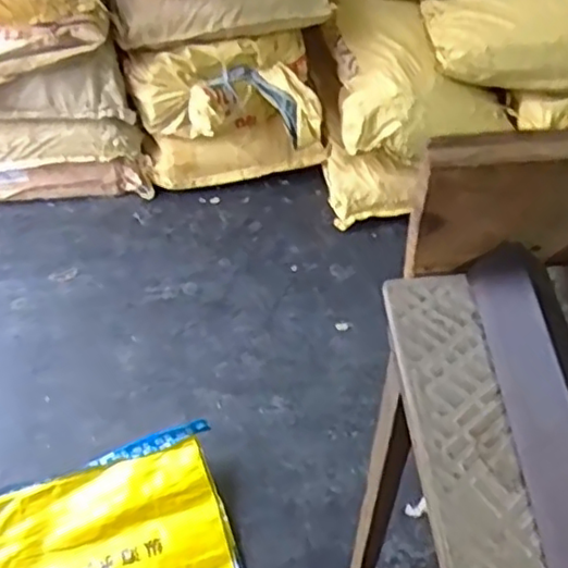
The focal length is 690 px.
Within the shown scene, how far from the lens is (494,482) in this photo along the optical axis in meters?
0.350

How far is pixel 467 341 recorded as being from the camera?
0.405 meters

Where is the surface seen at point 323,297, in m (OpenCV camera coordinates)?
(0.086, 0.032, 1.489)

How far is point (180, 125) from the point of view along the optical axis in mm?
1558

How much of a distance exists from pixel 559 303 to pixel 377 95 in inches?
43.28

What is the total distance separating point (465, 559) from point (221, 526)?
86.9cm

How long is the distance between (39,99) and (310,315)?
718 mm

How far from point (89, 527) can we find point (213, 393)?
0.333 m

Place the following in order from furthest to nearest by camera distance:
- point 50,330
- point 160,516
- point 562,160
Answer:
1. point 50,330
2. point 160,516
3. point 562,160

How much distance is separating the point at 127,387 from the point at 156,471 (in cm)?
22.3

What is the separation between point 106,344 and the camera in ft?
4.638

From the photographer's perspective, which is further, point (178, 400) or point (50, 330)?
point (50, 330)

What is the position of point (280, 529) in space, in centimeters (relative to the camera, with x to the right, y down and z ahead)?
(-0.6, 41.1, 113.5)

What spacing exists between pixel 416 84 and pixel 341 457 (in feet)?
2.533

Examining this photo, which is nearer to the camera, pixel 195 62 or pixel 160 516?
pixel 160 516

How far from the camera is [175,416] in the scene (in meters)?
1.319

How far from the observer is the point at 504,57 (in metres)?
1.453

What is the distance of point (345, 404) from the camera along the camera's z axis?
4.320 feet

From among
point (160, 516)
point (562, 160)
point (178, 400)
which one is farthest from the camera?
point (178, 400)

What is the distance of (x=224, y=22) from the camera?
141.6 cm

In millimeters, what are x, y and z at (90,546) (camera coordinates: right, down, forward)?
(-319, 437, 1127)

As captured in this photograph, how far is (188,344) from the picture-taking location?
1430mm
